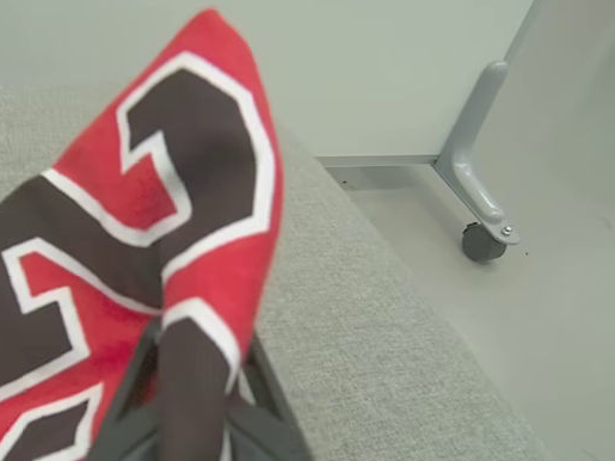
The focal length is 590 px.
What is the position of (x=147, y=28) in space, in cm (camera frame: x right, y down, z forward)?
(-19.1, -24.5, 71.1)

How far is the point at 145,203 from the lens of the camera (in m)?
0.098

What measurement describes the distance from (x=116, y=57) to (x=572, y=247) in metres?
0.801

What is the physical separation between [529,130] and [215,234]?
140.0 centimetres

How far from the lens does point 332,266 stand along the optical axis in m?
0.299

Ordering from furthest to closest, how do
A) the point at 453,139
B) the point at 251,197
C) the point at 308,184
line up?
the point at 453,139, the point at 308,184, the point at 251,197

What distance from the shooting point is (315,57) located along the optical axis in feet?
2.759

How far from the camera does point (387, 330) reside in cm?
27.4

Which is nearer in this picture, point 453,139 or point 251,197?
point 251,197

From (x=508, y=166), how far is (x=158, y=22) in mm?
782

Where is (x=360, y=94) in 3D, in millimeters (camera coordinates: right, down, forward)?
(72, -194, 912)

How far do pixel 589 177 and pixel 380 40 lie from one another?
645 millimetres

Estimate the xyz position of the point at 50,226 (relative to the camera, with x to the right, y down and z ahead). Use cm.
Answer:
(-5.0, -0.1, 10.9)

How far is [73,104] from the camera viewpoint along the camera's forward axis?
343 mm

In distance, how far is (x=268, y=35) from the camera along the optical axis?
786mm

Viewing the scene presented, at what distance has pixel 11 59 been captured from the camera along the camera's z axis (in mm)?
658

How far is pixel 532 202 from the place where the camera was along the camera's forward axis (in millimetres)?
1175

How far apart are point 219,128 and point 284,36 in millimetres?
742

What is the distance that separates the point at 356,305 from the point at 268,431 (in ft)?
0.692

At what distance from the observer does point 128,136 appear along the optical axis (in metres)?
0.100

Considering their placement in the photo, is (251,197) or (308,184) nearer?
(251,197)

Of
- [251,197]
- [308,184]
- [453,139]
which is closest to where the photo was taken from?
[251,197]
